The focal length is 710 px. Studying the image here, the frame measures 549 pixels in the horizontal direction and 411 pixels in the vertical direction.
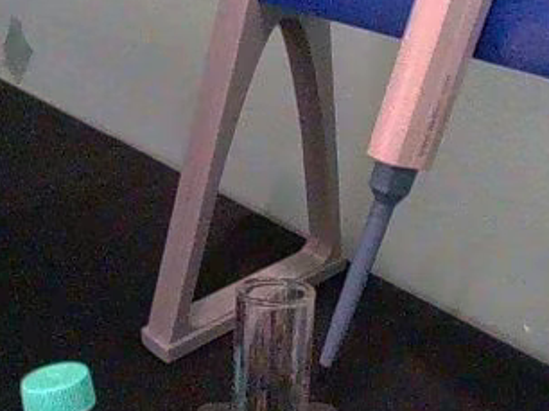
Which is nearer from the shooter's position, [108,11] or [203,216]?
[203,216]

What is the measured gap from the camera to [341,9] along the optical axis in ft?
1.056

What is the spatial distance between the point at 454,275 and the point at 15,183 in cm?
37.4

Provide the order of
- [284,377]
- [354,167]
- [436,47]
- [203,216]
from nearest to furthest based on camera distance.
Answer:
[284,377] < [436,47] < [203,216] < [354,167]

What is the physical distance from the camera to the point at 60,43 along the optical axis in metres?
0.727

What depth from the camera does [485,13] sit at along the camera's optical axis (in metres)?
0.267

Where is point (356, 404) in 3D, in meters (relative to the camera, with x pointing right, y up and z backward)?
(0.045, -0.110, -0.394)

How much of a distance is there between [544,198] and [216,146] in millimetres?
192

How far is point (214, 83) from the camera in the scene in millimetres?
368

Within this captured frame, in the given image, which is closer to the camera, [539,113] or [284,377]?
[284,377]

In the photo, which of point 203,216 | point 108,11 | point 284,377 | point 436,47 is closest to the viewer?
point 284,377

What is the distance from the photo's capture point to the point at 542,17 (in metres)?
0.263

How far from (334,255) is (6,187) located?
293 mm

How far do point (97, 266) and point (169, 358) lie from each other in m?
0.118

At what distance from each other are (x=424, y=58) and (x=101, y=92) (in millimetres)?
501

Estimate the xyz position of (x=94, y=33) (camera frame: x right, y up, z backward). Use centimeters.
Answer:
(-17.6, 16.8, -68.0)

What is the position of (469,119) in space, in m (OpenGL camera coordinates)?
(0.117, 0.052, -0.432)

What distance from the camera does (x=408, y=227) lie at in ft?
1.594

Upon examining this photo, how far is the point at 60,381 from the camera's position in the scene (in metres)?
0.212

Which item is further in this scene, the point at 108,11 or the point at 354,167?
the point at 108,11

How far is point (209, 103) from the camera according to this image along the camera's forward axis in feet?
1.220

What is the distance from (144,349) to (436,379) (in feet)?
0.569

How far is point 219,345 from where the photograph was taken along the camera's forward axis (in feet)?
1.408
